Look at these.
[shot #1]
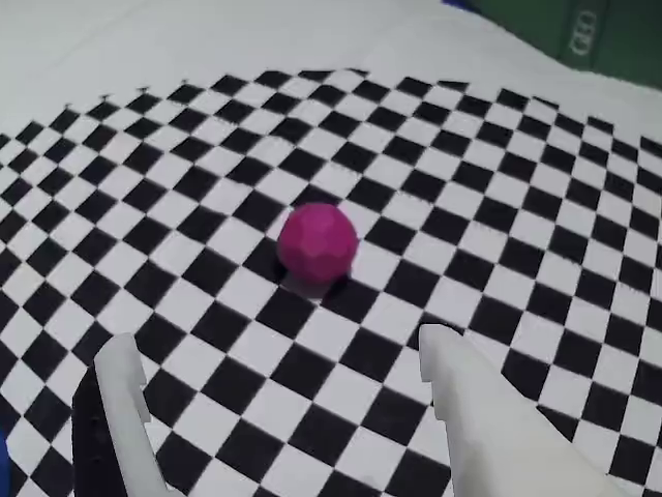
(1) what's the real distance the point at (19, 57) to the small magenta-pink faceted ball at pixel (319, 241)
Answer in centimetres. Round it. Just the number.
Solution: 35
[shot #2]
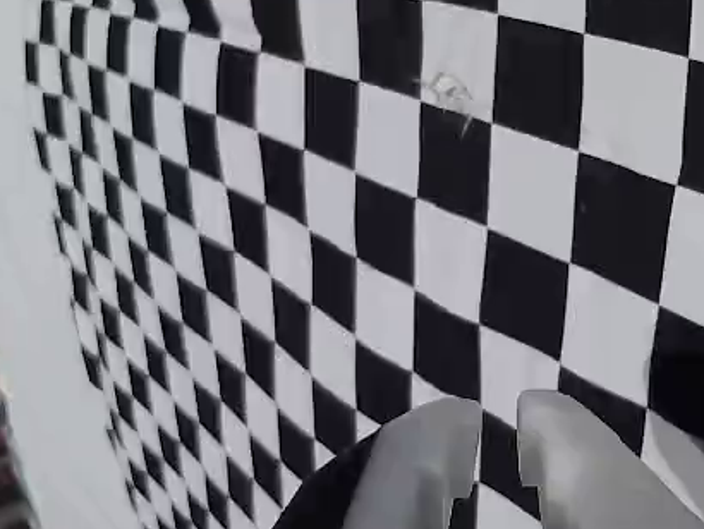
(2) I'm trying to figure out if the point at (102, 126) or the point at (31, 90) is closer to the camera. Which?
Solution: point at (102, 126)
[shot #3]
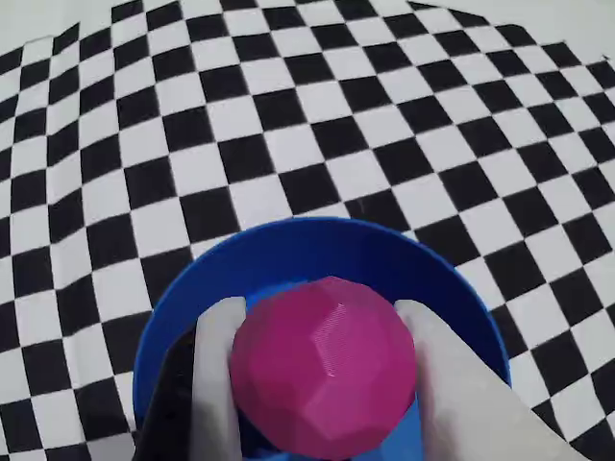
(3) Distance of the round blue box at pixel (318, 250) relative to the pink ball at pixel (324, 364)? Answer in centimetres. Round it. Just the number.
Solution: 9
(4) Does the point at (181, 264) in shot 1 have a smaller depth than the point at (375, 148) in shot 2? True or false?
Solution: false
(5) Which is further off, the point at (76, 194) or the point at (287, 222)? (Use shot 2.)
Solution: point at (76, 194)
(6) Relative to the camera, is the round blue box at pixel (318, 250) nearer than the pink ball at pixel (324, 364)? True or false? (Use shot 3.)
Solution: false
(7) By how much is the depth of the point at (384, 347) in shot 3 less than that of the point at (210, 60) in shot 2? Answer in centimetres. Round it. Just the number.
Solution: 16
